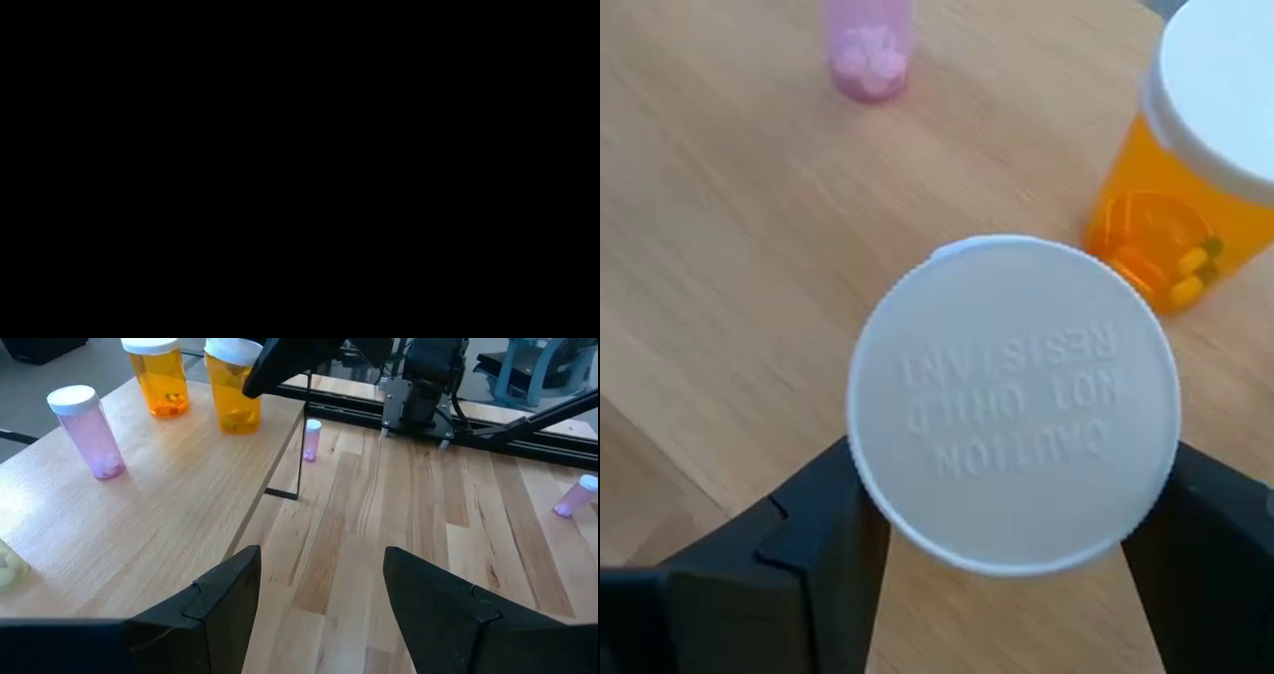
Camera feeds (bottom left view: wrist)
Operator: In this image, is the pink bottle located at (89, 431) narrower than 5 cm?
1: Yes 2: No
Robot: 1
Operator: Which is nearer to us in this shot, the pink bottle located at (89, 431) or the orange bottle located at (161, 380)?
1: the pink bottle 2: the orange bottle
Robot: 1
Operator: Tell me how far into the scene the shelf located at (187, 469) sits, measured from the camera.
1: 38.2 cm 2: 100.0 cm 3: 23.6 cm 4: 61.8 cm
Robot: 3
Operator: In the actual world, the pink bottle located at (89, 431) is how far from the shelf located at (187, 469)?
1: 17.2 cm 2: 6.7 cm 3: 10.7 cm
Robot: 2
